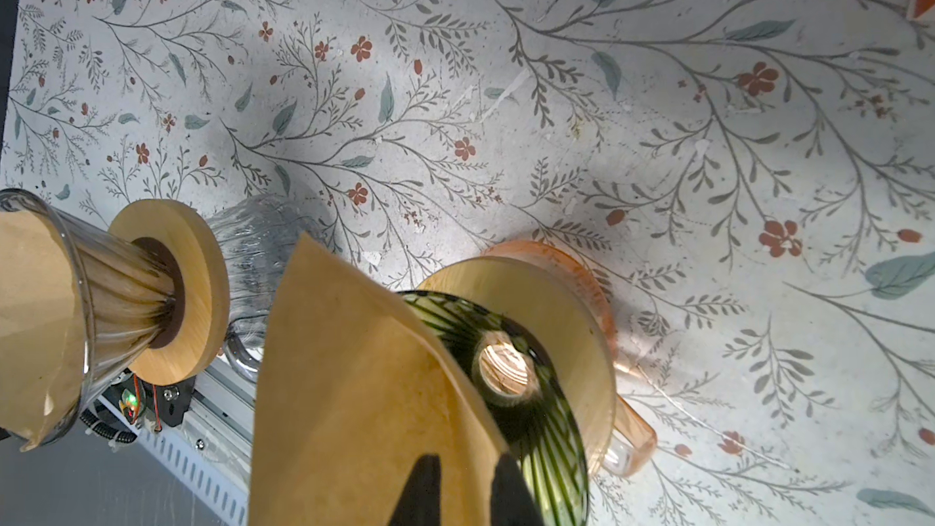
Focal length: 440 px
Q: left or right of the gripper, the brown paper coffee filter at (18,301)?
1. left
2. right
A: 1
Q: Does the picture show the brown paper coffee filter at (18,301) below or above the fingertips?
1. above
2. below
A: 1
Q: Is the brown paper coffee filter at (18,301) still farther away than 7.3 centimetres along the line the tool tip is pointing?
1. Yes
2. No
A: 1
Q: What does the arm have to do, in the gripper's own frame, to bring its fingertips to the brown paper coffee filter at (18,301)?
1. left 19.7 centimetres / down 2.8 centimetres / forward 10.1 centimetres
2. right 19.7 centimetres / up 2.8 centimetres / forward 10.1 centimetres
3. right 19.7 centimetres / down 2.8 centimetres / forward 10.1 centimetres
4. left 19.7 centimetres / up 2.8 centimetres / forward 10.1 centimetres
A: 1
